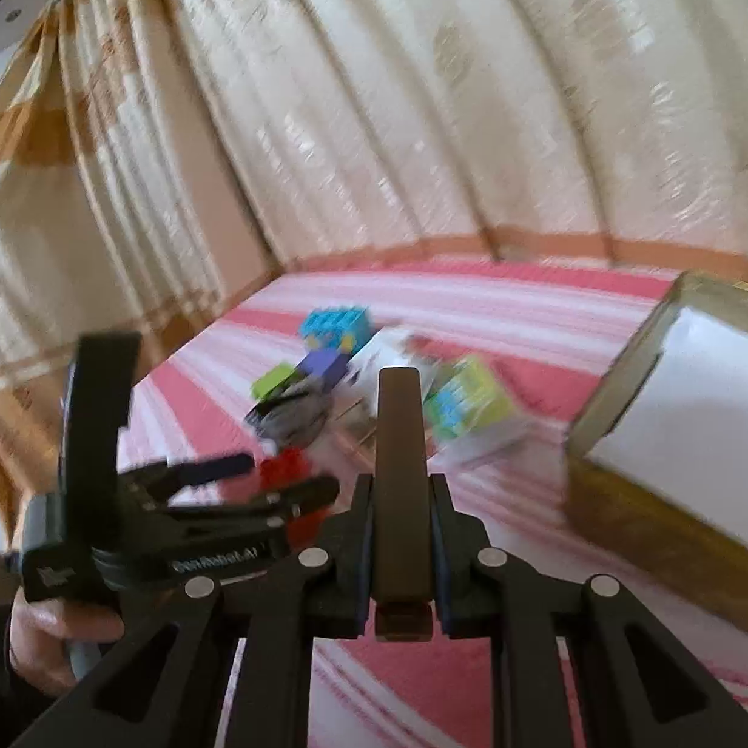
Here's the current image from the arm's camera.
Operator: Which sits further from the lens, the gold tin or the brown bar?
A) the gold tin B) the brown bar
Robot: A) the gold tin
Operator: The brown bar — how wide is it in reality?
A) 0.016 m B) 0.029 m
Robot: A) 0.016 m
